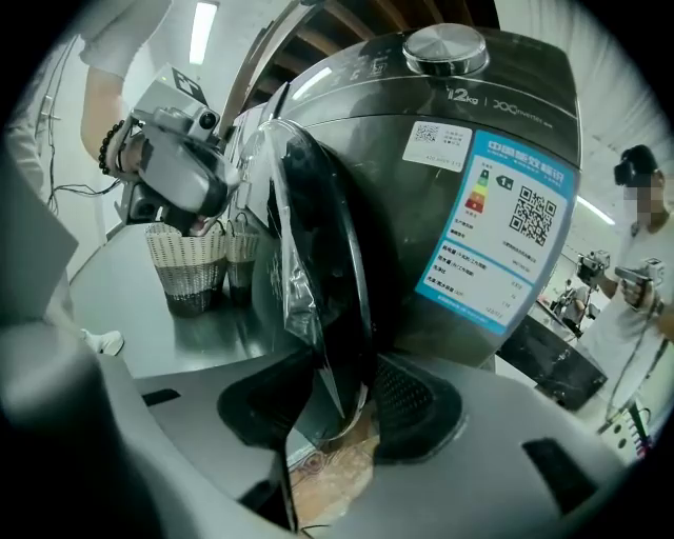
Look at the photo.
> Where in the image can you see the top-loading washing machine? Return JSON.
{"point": null}
> What's the camera depth reading for the point at 344,171, in centimeters? Return JSON.
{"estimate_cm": 12.8}
> Find the dark grey washing machine. Give the pixel, then the depth in centimeters. Return JSON.
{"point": [453, 159], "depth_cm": 7.3}
> If you measured from the camera, would the point at 460,188 or the point at 234,133 be closer? Return JSON.
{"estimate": "point at 460,188"}
